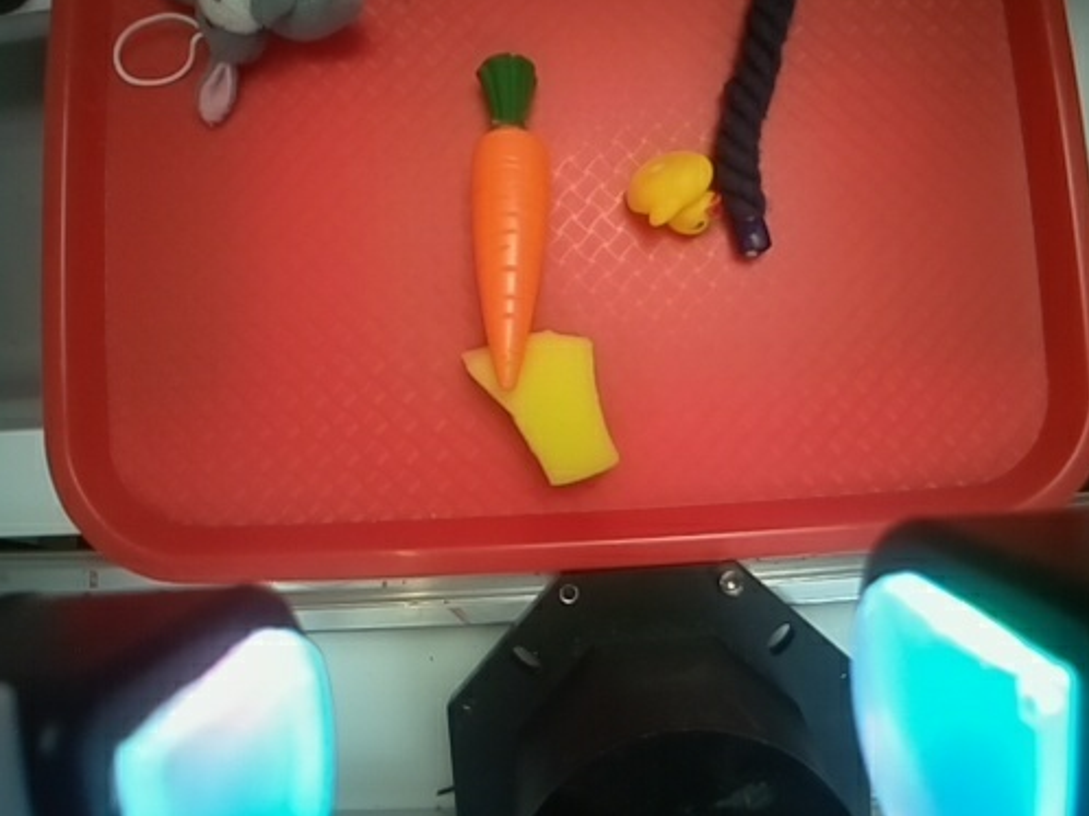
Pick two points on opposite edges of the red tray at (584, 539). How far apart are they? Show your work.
Real span ≈ 40.0 cm
Edge pixels: (47, 215), (1084, 154)
Span in the image = √((1084 − 47)² + (215 − 154)²) = 1039 px
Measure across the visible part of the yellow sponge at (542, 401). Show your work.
Real span ≈ 4.9 cm
Edge pixels: (526, 346), (567, 485)
Span in the image = √((567 − 526)² + (485 − 346)²) = 145 px
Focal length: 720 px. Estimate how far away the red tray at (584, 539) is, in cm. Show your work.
Depth = focal length × real span ÷ span in the image = 720 × 40.0 ÷ 1039 = 27.7 cm
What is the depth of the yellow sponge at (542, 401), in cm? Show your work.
Depth = focal length × real span ÷ span in the image = 720 × 4.9 ÷ 145 = 24.3 cm
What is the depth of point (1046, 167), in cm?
27.7
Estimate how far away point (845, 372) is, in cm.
27.5
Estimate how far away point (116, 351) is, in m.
0.270
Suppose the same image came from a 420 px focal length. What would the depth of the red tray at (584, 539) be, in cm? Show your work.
Depth = focal length × real span ÷ span in the image = 420 × 40.0 ÷ 1039 = 16.2 cm
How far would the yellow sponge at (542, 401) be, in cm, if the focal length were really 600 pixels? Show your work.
Depth = focal length × real span ÷ span in the image = 600 × 4.9 ÷ 145 = 20.3 cm
